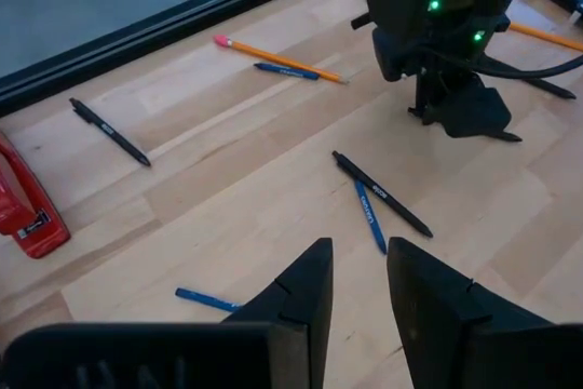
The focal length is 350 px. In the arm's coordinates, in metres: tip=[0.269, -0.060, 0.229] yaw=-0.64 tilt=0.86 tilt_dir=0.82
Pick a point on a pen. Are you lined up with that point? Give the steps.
Pen: pixel (81, 109)
Spot straight below the gripper: (302, 344)
Offset right in the picture ≈ -0.276 m
Offset up in the picture ≈ 0.256 m
Picture right, in the arm's axes = (cos(yaw), sin(yaw)) = (cos(-0.64), sin(-0.64)) = (0.802, -0.597)
Picture up, in the arm's axes = (-sin(yaw), cos(yaw)) = (0.597, 0.802)
Move = offset right × picture right + offset up × picture up = -0.276 × (0.802, -0.597) + 0.256 × (0.597, 0.802) = (-0.069, 0.370) m
Goal = tip + move = (0.269, -0.060) + (-0.069, 0.370) = (0.200, 0.310) m
Length of the move = √((-0.069)² + 0.370²) = 0.376 m
Lined up (within 0.02 m)? 0.376 ≥ 0.02, so no
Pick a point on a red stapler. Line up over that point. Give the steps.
Red stapler: pixel (14, 206)
Spot straight below the gripper: (302, 344)
Offset right in the picture ≈ -0.264 m
Offset up in the picture ≈ 0.105 m
Picture right, in the arm's axes = (cos(yaw), sin(yaw)) = (cos(-0.64), sin(-0.64)) = (0.802, -0.597)
Picture up, in the arm's axes = (-sin(yaw), cos(yaw)) = (0.597, 0.802)
Move = offset right × picture right + offset up × picture up = -0.264 × (0.802, -0.597) + 0.105 × (0.597, 0.802) = (-0.149, 0.242) m
Goal = tip + move = (0.269, -0.060) + (-0.149, 0.242) = (0.120, 0.182) m
Length of the move = √((-0.149)² + 0.242²) = 0.284 m
Already lined up (within 0.02 m)? 0.284 ≥ 0.02, so no
